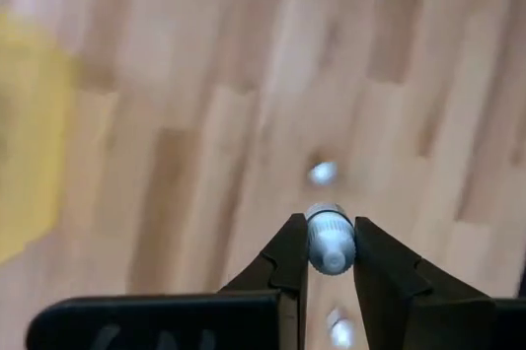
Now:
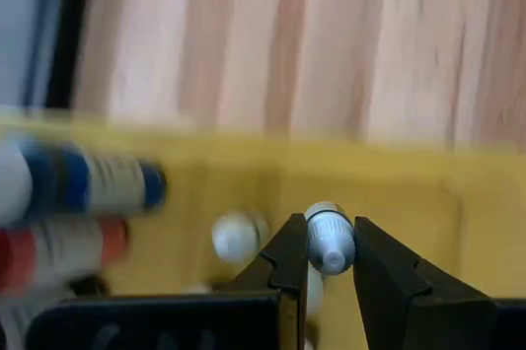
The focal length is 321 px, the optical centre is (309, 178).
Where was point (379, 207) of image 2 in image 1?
[21, 63]
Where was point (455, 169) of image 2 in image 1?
[72, 45]
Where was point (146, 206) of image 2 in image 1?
out of view
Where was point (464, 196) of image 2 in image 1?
[76, 63]
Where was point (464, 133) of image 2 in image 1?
[80, 24]
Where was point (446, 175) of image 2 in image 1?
[66, 49]
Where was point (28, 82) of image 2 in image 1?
out of view
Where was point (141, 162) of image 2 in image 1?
out of view
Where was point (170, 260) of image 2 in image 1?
out of view
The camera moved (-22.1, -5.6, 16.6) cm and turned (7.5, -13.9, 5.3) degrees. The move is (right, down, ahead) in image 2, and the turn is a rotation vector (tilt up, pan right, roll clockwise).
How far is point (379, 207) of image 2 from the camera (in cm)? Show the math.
In image 1: (21, 63)
Lens distortion: small
Corrected for the turn = (21, 63) rotated by (-7.5, 13.9, -5.3) degrees = (138, 141)
Parallax in x = 138 - 379 = -241 px
Pixels from centre = 138 - 309 = -171 px
Depth = (focal length × move right - pixels from centre × move ahead) / parallax = (321 × (-22.1) - (-171) × 16.6) / (-241) = (-7094.1 - (-2838.6)) / (-241) = -4255.5 / (-241) = 17.7 cm
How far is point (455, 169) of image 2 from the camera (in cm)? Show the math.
In image 1: (72, 45)
Lens distortion: small
Corrected for the turn = (72, 45) rotated by (-7.5, 13.9, -5.3) degrees = (175, 121)
Parallax in x = 175 - 455 = -280 px
Pixels from centre = 175 - 309 = -134 px
Depth = (focal length × move right - pixels from centre × move ahead) / parallax = (321 × (-22.1) - (-134) × 16.6) / (-280) = (-7094.1 - (-2224.4)) / (-280) = -4869.7 / (-280) = 17.4 cm
